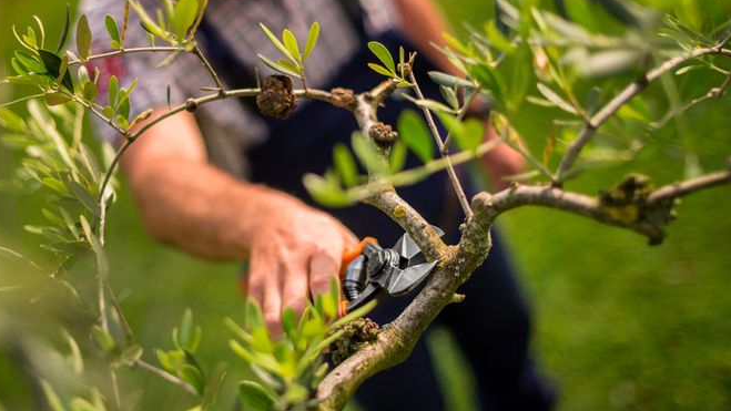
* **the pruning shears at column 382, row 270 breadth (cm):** 5.2
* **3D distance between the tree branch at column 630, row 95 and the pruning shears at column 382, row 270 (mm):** 284
